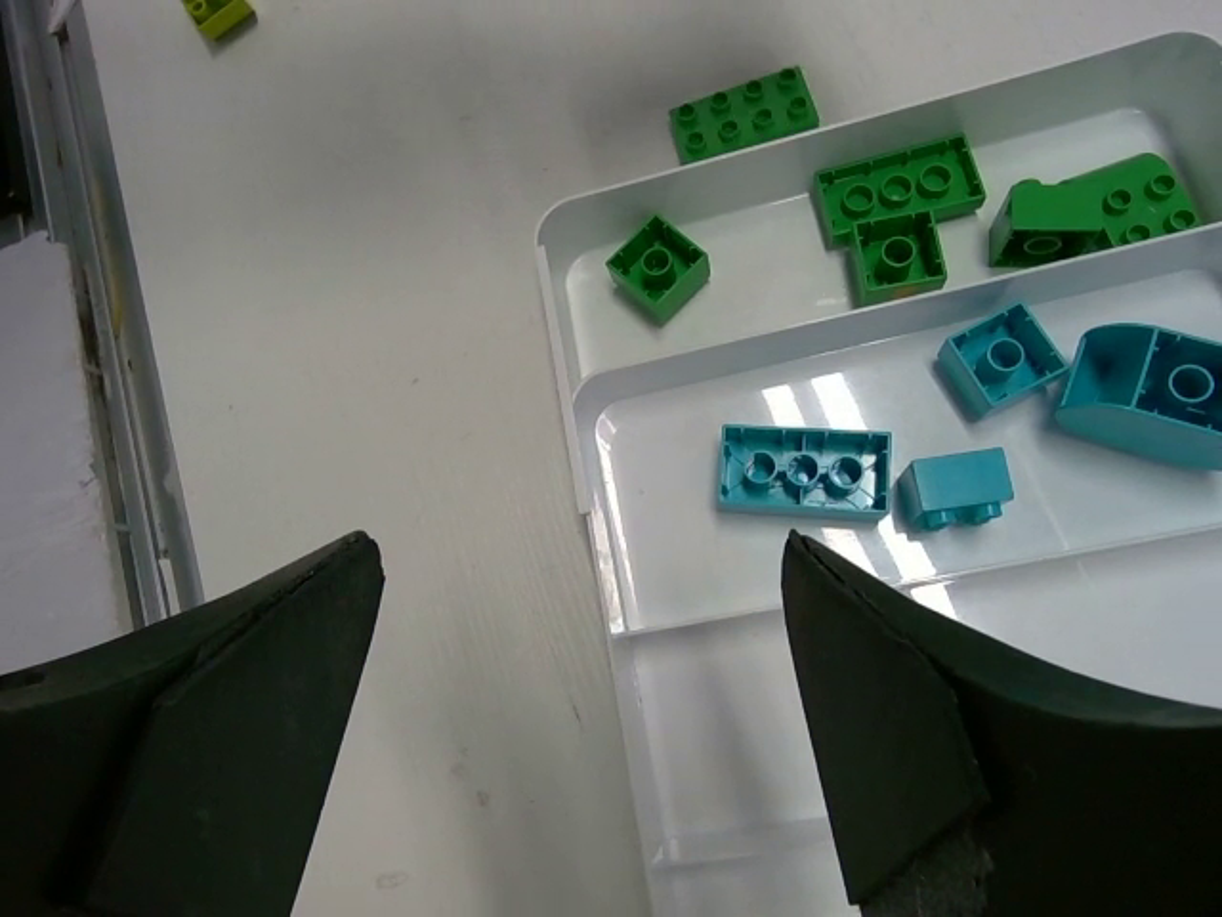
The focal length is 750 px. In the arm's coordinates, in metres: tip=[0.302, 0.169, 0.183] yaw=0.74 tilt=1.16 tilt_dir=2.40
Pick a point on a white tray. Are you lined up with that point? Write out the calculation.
White tray: pixel (1093, 574)
Going straight down, the gripper lands at: (670, 613)
Error right in the image: about 0.160 m
Error up in the image: about 0.014 m
Image right, in the arm's axes = (cos(yaw), sin(yaw)) = (cos(0.74), sin(0.74)) = (0.738, 0.674)
Image up, in the arm's axes = (-sin(yaw), cos(yaw)) = (-0.674, 0.738)
Move = error right * image right + error up * image up = 0.160 * (0.738, 0.674) + 0.014 * (-0.674, 0.738) = (0.109, 0.118) m
New position = tip + move = (0.302, 0.169) + (0.109, 0.118) = (0.411, 0.287) m
Length of the move = sqrt(0.109^2 + 0.118^2) = 0.161 m
Lined up (within 0.02 m)? 0.161 >= 0.02, so no
